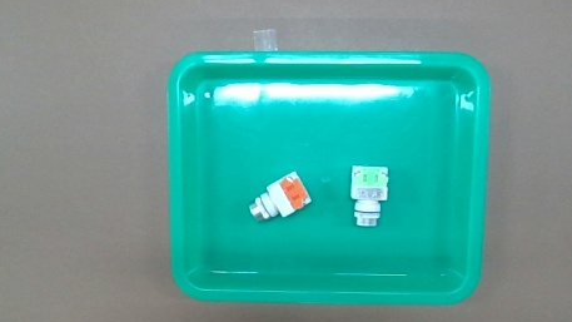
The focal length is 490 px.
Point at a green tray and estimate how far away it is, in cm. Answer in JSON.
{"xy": [255, 118], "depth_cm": 53.1}
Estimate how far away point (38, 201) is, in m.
0.548
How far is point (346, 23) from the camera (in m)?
0.515
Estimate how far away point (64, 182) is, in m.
0.545
